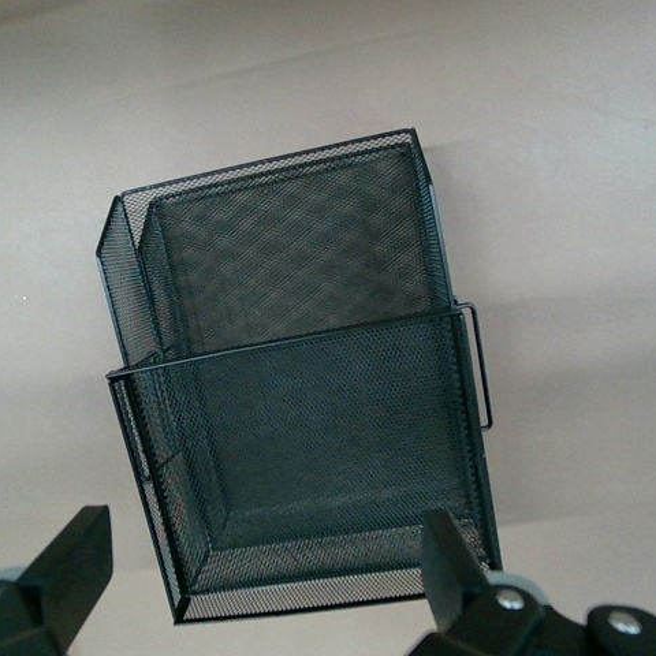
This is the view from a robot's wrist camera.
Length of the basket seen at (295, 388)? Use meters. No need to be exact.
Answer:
It comes to about 0.37 m.
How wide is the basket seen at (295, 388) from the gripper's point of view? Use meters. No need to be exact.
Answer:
About 0.25 m.
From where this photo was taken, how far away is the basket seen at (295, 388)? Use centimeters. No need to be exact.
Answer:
It's 51 cm away.
